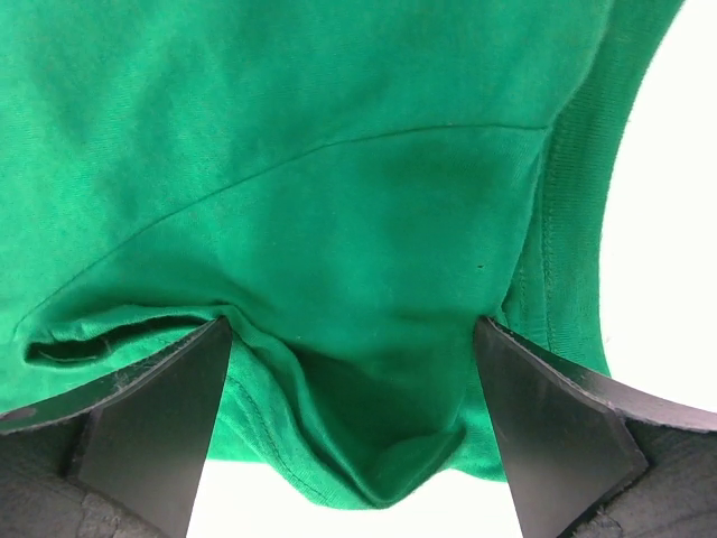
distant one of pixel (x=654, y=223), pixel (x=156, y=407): pixel (x=654, y=223)
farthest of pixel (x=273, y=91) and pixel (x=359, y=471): pixel (x=359, y=471)
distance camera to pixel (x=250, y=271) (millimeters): 144
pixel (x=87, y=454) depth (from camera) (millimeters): 71
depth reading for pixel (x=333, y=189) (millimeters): 134
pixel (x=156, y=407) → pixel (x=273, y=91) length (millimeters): 87
